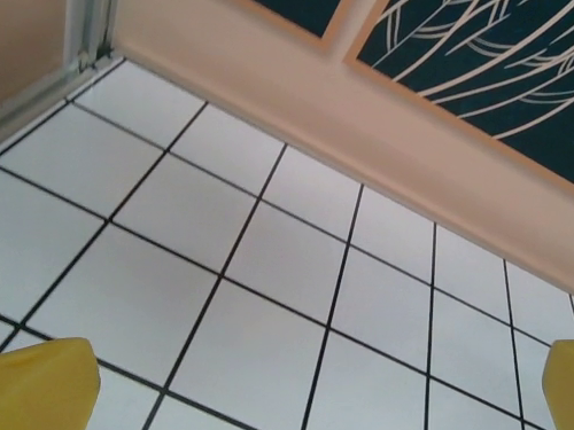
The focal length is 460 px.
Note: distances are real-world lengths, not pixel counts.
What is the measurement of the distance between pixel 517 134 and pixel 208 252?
0.347 metres

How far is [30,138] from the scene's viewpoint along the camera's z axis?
392 mm

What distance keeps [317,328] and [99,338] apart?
16.6cm

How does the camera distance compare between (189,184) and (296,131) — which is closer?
(189,184)

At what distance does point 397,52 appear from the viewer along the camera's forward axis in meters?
0.453

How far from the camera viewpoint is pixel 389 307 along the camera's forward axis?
42.6 cm

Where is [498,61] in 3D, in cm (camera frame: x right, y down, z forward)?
(20.9, -15.2, 42.9)

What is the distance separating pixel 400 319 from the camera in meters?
0.422

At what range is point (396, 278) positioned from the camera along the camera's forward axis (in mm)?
453

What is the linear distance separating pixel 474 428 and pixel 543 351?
0.148 m

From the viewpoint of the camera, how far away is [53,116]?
0.415 m

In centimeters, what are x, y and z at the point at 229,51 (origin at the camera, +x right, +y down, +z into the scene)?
(-6.5, -18.5, 50.6)

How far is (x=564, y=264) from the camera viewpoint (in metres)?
0.564

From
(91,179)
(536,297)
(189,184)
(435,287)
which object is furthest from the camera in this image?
(536,297)

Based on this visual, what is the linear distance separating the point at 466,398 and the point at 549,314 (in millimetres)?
190

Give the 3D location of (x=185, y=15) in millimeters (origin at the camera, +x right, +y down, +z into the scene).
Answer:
(-111, -219, 493)

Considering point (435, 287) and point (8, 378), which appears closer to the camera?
point (8, 378)

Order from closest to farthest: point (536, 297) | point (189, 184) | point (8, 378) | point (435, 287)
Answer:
1. point (8, 378)
2. point (189, 184)
3. point (435, 287)
4. point (536, 297)

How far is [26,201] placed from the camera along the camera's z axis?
355 mm

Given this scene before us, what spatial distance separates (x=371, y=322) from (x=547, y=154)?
0.274 m

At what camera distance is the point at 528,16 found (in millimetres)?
395

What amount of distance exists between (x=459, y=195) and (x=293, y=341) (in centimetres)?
29.9

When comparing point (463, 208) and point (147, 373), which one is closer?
point (147, 373)
